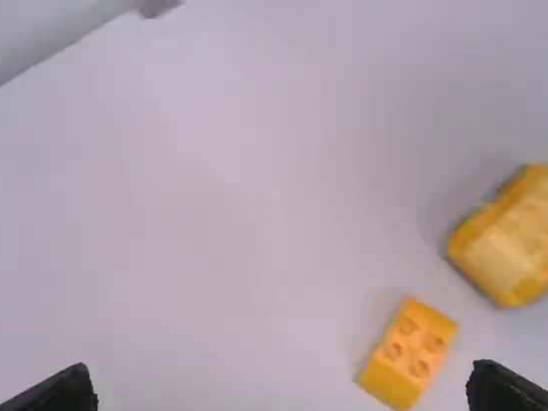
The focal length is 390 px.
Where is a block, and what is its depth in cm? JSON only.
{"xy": [402, 367], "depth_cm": 20.7}
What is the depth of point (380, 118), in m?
0.302
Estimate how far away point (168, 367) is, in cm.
23.7
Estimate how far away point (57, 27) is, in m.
0.369
